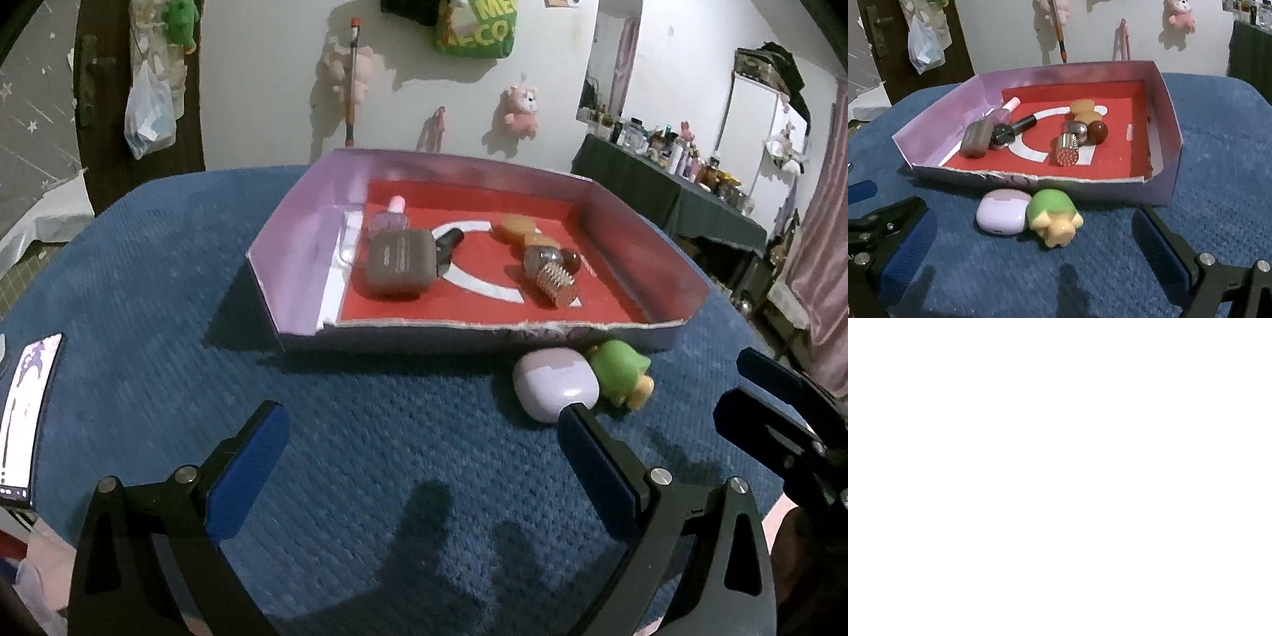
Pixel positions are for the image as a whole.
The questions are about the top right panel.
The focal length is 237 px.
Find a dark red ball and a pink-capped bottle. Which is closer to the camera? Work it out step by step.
Dark red ball: pixel (1099, 131), depth ≈ 27.4 cm
Pink-capped bottle: pixel (1006, 110), depth ≈ 37.9 cm
Compare the depths: 27.4 < 37.9
Closer to the camera: dark red ball
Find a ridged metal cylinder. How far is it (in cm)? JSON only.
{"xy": [1066, 151], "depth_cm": 25.8}
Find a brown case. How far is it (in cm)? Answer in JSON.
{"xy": [977, 137], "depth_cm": 30.0}
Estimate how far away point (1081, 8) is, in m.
1.24
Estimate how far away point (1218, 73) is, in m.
1.19
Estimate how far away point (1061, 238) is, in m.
0.17
